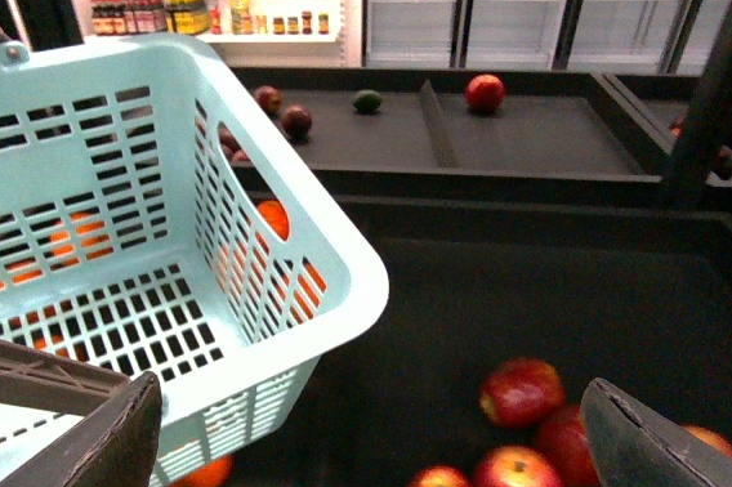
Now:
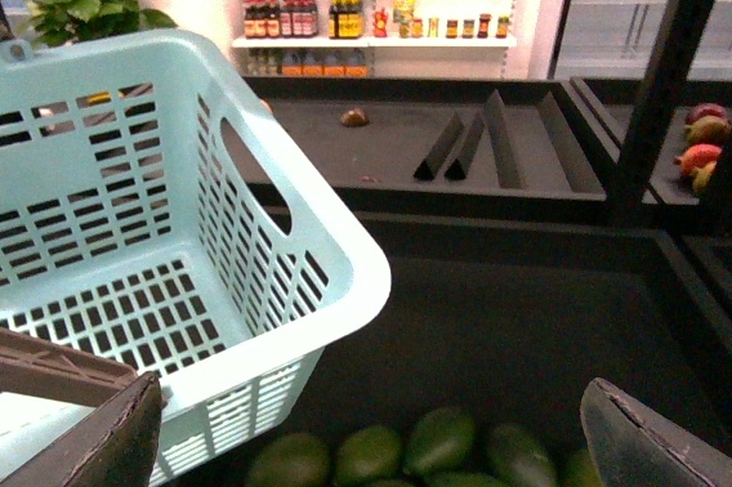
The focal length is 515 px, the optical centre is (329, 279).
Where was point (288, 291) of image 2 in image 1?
[285, 297]
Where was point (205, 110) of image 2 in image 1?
[202, 113]
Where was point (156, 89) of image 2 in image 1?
[152, 93]
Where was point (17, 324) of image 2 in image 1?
[12, 327]
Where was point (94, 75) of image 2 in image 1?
[90, 78]
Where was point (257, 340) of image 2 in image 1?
[253, 348]
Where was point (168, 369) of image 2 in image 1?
[164, 374]
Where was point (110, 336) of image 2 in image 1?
[105, 341]
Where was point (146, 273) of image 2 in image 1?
[142, 277]
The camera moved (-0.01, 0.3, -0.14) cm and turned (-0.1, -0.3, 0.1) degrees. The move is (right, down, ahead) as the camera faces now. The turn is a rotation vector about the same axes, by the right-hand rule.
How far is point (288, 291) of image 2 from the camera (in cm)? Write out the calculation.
Same point in image 1: (285, 297)
Lens distortion: small
Corrected for the turn = (285, 297) rotated by (0.1, 0.3, -0.1) degrees = (288, 296)
Parallax in y = 296 − 291 = 5 px, too small to triangulate
Depth ≈ 33.6 cm
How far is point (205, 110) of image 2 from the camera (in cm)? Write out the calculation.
Same point in image 1: (202, 113)
Lens distortion: small
Corrected for the turn = (202, 113) rotated by (0.1, 0.3, -0.1) degrees = (204, 112)
Parallax in y = 112 − 110 = 2 px, too small to triangulate
Depth ≈ 37.0 cm
